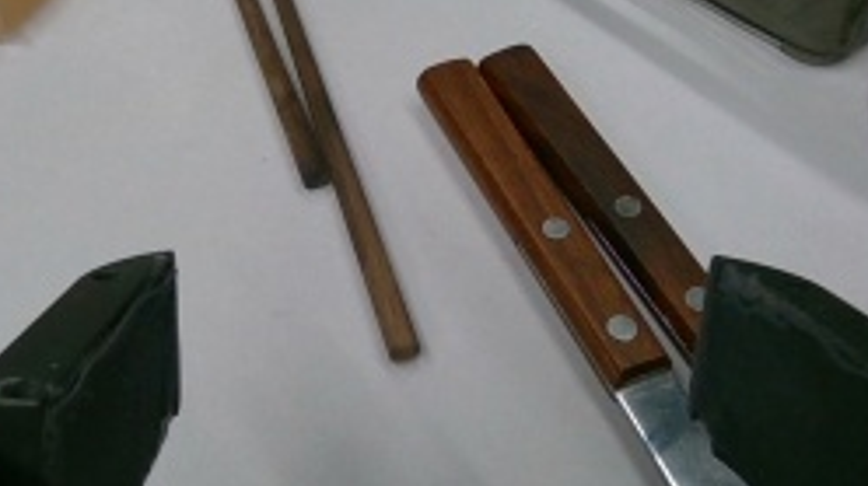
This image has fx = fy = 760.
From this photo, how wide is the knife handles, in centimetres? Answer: Around 1.5 centimetres
